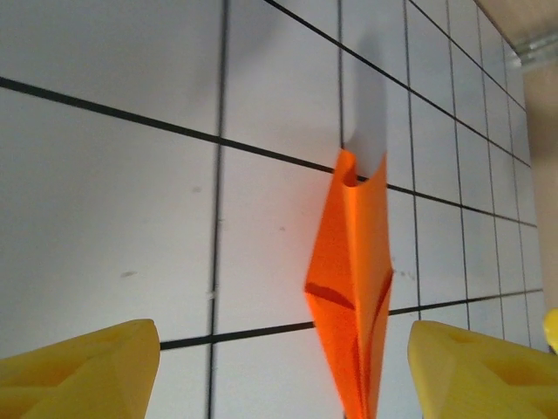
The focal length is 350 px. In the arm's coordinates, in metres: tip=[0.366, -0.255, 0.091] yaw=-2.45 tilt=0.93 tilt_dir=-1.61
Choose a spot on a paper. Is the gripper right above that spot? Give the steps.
Paper: at (355, 250)
Spot straight below the gripper: (161, 312)
Gap right in the image ≈ 0.102 m
Gap up in the image ≈ 0.030 m
Image right, in the arm's axes = (cos(yaw), sin(yaw)) = (cos(-2.45), sin(-2.45)) = (-0.770, -0.638)
Image up, in the arm's axes = (-sin(yaw), cos(yaw)) = (0.638, -0.770)
Move = gap right × image right + gap up × image up = 0.102 × (-0.770, -0.638) + 0.030 × (0.638, -0.770) = (-0.059, -0.088) m
Goal = tip + move = (0.366, -0.255) + (-0.059, -0.088) = (0.307, -0.343) m
Distance to move = √((-0.059)² + (-0.088)²) = 0.106 m
Lined up (within 0.02 m)? 0.106 ≥ 0.02, so no
